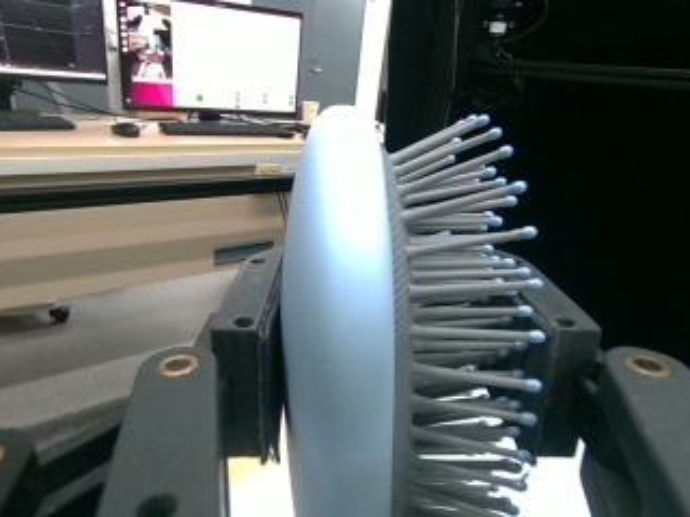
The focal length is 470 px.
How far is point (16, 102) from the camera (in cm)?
147.7
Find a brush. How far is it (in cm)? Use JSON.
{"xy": [393, 367], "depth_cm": 7.3}
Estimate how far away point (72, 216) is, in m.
1.22
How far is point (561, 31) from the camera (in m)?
1.16
